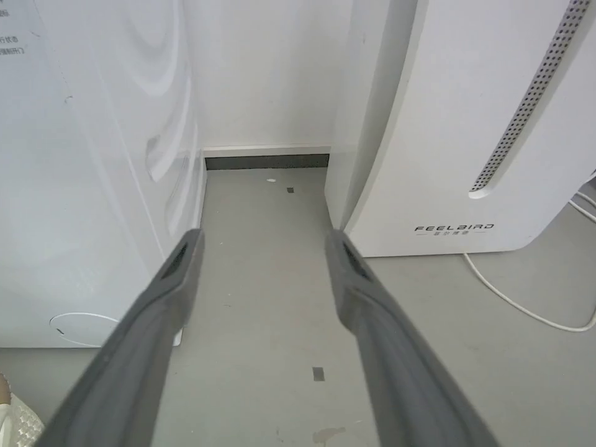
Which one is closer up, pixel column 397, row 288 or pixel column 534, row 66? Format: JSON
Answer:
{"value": "pixel column 534, row 66"}
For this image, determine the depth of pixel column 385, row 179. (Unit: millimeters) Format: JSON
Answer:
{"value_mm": 473}
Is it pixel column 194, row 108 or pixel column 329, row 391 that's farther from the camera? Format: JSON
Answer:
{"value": "pixel column 194, row 108"}
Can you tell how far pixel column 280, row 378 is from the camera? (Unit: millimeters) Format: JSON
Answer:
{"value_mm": 468}
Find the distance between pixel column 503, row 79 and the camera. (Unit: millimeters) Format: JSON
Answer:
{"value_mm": 374}
